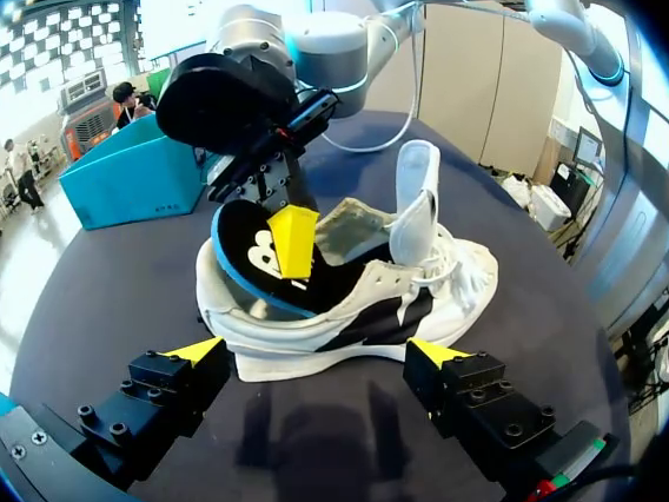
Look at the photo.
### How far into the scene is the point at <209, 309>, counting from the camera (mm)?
144 mm

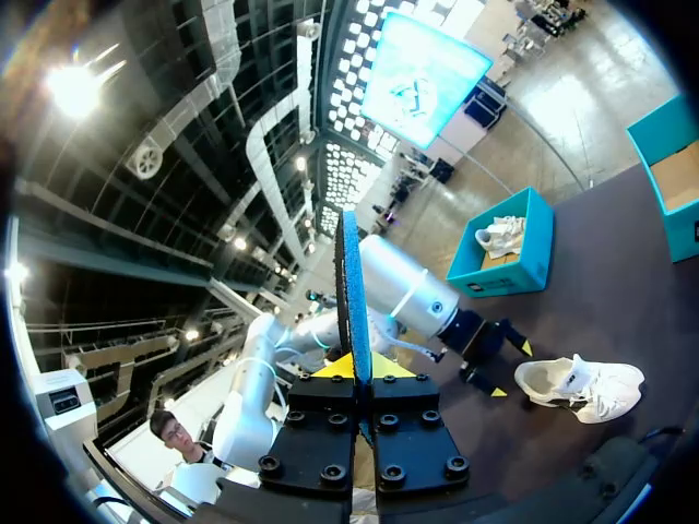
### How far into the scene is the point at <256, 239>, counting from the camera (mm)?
7060 mm

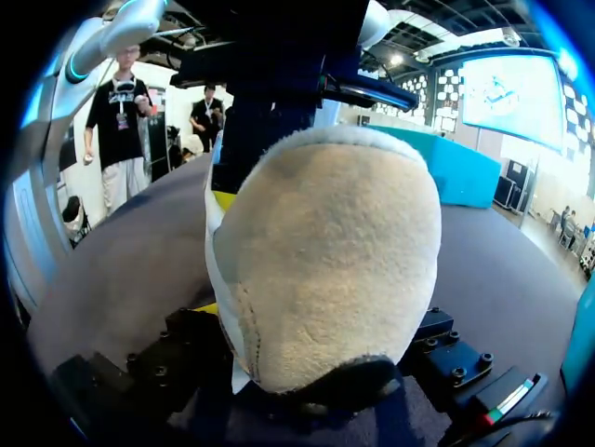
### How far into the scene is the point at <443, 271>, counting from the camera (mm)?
175 mm

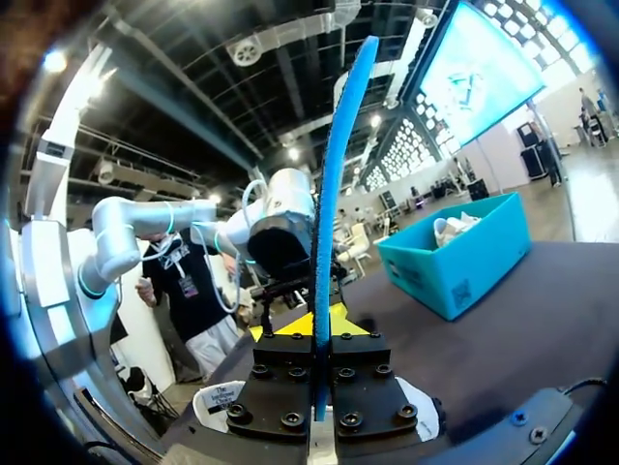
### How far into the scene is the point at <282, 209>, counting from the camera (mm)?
331 mm

